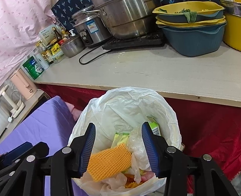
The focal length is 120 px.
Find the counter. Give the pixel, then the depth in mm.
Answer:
(158, 75), 313 mm

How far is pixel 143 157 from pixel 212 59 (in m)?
0.318

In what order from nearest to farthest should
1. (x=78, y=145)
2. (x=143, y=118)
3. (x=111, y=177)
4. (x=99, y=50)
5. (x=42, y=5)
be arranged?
(x=78, y=145), (x=111, y=177), (x=143, y=118), (x=99, y=50), (x=42, y=5)

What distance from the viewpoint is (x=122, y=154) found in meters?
0.283

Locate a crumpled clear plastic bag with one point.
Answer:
(138,149)

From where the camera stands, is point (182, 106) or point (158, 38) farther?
point (158, 38)

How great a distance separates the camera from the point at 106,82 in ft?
1.243

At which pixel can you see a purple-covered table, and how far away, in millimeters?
[47, 121], 427 millimeters

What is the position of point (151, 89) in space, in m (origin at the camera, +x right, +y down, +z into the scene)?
(0.073, -0.020, 0.286)

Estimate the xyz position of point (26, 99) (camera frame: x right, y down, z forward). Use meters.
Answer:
(-0.753, 0.017, 0.801)

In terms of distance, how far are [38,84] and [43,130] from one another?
2.285 ft

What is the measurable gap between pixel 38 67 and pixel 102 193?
1.080 metres

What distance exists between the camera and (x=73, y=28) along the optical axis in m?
1.047

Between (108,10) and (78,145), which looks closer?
(78,145)

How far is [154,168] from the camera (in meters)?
0.074

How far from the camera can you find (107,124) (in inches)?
13.99

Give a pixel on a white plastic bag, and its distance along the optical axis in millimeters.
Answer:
[158,101], 255 millimeters

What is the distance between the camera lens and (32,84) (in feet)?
2.637

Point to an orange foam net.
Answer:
(110, 161)

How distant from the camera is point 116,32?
1.538 ft

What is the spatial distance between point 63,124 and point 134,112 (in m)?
0.275

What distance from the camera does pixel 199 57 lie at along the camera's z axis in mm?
297
